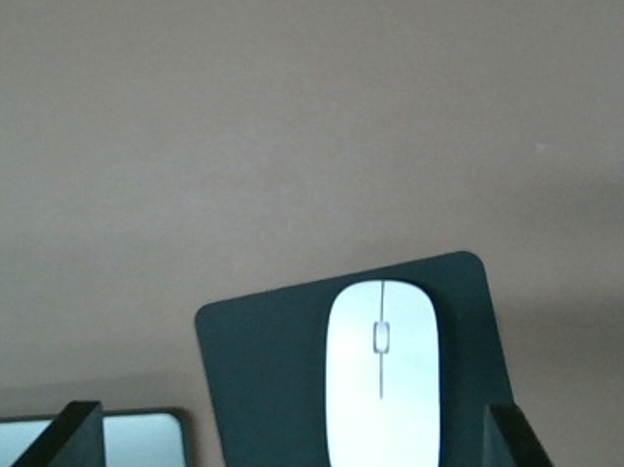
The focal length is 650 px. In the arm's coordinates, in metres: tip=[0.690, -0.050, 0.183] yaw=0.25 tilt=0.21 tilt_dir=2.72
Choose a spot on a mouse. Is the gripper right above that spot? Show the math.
Mouse: at (383, 357)
Going straight down, the gripper lands at: (370, 330)
Error right in the image ~ 0.007 m
Error up in the image ~ -0.013 m
Image right, in the arm's axes = (cos(yaw), sin(yaw)) = (cos(0.25), sin(0.25)) = (0.969, 0.247)
Image up, in the arm's axes = (-sin(yaw), cos(yaw)) = (-0.247, 0.969)
Move = error right * image right + error up * image up = 0.007 * (0.969, 0.247) + (-0.013) * (-0.247, 0.969) = (0.010, -0.011) m
Goal = tip + move = (0.690, -0.050) + (0.010, -0.011) = (0.700, -0.061) m
Length of the move = sqrt(0.010**2 + (-0.011)**2) = 0.015 m
Lined up (within 0.02 m)? 0.015 < 0.02, so yes
